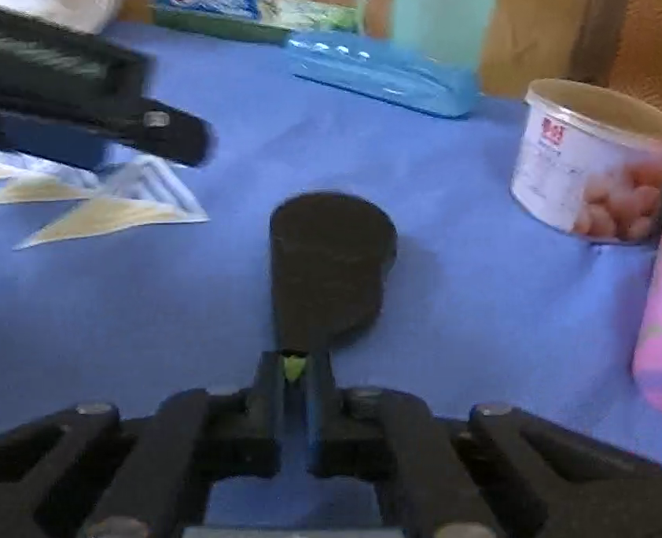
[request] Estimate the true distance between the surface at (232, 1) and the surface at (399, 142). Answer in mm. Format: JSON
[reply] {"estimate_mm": 269}
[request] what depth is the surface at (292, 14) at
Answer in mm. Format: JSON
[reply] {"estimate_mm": 475}
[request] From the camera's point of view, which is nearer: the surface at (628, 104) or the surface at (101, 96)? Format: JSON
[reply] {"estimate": "surface at (101, 96)"}
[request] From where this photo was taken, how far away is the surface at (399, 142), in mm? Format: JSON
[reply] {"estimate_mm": 325}
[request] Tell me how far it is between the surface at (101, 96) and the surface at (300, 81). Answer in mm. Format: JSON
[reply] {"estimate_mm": 269}
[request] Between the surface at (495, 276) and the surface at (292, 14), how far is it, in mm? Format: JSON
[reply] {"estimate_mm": 346}
